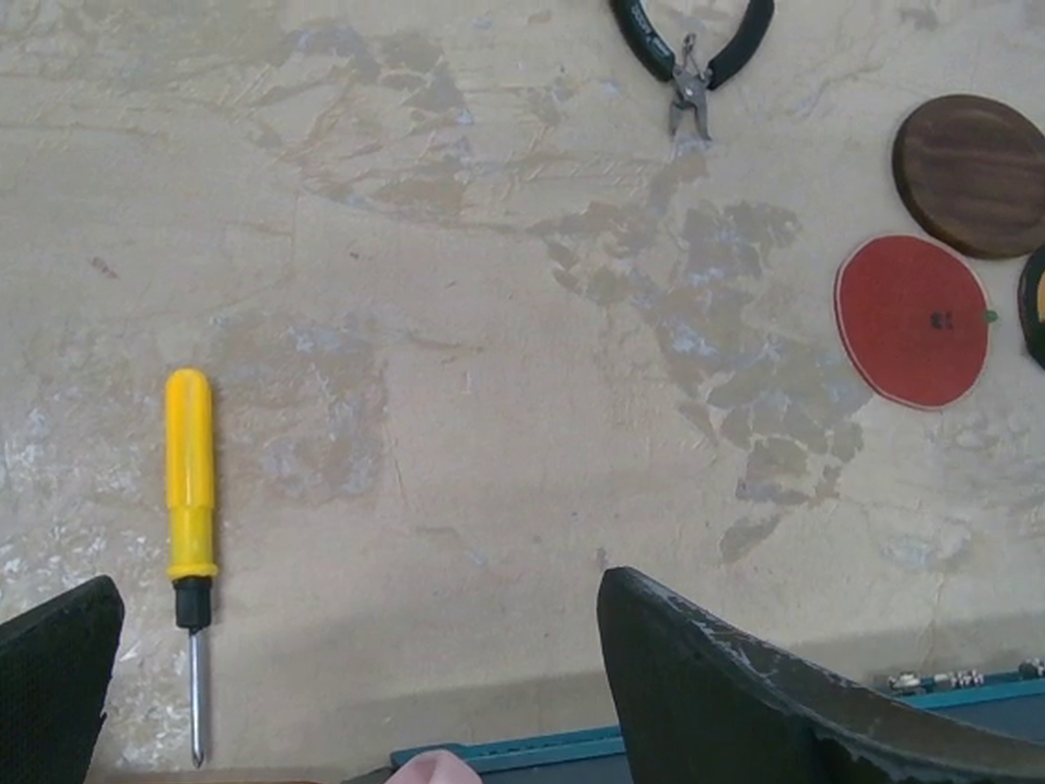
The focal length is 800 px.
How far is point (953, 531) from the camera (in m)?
0.350
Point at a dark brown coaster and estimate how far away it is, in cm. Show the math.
Location: (975, 165)
Opposite edges: (914, 112), (1044, 241)
Apparent size = sqrt((1044 - 914)^2 + (241 - 112)^2) = 183 px
Actual size: about 8.9 cm
Depth = focal length * actual size / apparent size = 800 * 8.9 / 183 = 38.9 cm
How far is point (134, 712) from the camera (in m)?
0.292
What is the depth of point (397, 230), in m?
0.350
